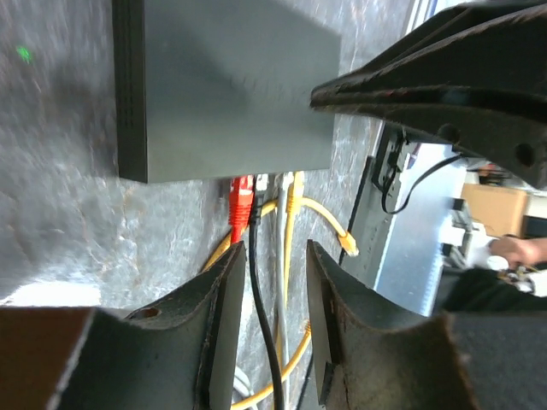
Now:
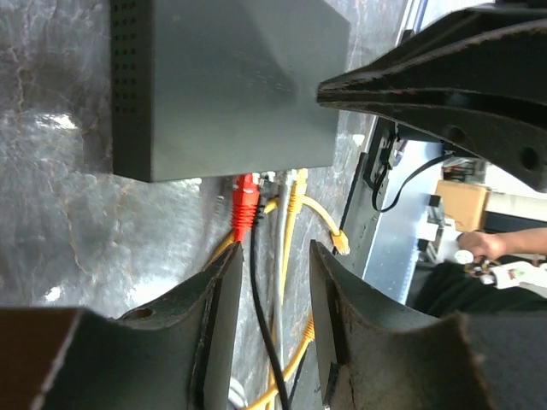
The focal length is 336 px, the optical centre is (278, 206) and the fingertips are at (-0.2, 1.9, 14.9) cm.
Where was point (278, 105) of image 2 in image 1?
[270, 113]
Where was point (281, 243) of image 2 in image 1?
[282, 242]
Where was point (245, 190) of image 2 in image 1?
[241, 191]
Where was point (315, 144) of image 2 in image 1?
[311, 148]
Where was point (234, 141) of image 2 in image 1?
[227, 147]
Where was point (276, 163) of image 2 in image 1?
[269, 166]
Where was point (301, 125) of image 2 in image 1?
[295, 131]
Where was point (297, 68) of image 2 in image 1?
[287, 79]
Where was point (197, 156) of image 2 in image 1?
[191, 161]
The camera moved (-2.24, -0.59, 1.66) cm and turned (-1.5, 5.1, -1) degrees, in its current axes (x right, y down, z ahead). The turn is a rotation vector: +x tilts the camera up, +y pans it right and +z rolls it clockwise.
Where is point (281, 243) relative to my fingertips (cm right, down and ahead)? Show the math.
In image 1: (282, 242)
Lens distortion: small
Corrected for the turn = (282, 242) rotated by (1.5, -5.1, 1) degrees = (252, 233)
Disparity in x = 252 − 281 = -29 px
Pixels from centre = 252 − 278 = -26 px
Depth = (focal length × move right − pixels from centre × move ahead) / disparity = (336 × (-2.24) − (-26) × 1.66) / (-29) = (-752.64 − (-43.16)) / (-29) = -709.48 / (-29) = 24.5 cm
Right of the camera = (x − centre x) × depth / focal length = (281 − 278) × 24.5 / 336 = 0.2 cm
Down from the camera = (y − centre y) × depth / focal length = (243 − 206) × 24.5 / 336 = 2.7 cm
From the fingertips = (right, down, depth) − fingertips = (0.2, 2.7, 24.5) − (-0.2, 1.9, 14.9) = (0.4, 0.8, 9.6) cm
Would the fingertips close on that exact spot? no
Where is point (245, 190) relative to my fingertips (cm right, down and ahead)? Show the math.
In image 1: (241, 191)
Lens distortion: small
Corrected for the turn = (241, 191) rotated by (1.5, -5.1, 1) degrees = (211, 181)
Disparity in x = 211 − 245 = -34 px
Pixels from centre = 211 − 278 = -67 px
Depth = (focal length × move right − pixels from centre × move ahead) / disparity = (336 × (-2.24) − (-67) × 1.66) / (-34) = (-752.64 − (-111.22)) / (-34) = -641.42 / (-34) = 18.9 cm
Right of the camera = (x − centre x) × depth / focal length = (245 − 278) × 18.9 / 336 = -1.9 cm
Down from the camera = (y − centre y) × depth / focal length = (190 − 206) × 18.9 / 336 = -0.9 cm
From the fingertips = (right, down, depth) − fingertips = (-1.9, -0.9, 18.9) − (-0.2, 1.9, 14.9) = (-1.7, -2.8, 4.0) cm
Would the fingertips close on that exact spot? no
